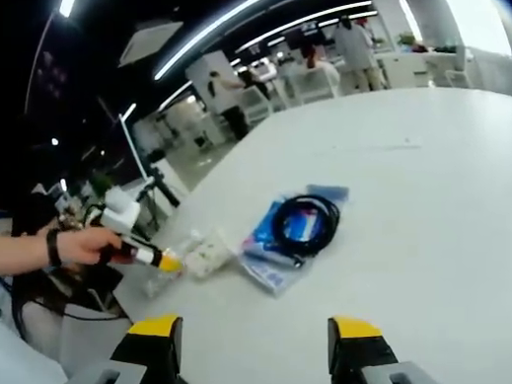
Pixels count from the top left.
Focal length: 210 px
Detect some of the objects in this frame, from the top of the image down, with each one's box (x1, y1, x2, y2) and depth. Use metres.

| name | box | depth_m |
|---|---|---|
| white chair | [290, 68, 339, 105] | 2.015 |
| white chair | [239, 86, 273, 127] | 2.703 |
| blue plastic package | [239, 185, 348, 295] | 0.324 |
| white plastic part | [100, 187, 141, 235] | 0.327 |
| coiled black cable | [271, 194, 340, 258] | 0.314 |
| white plastic part | [183, 230, 235, 277] | 0.355 |

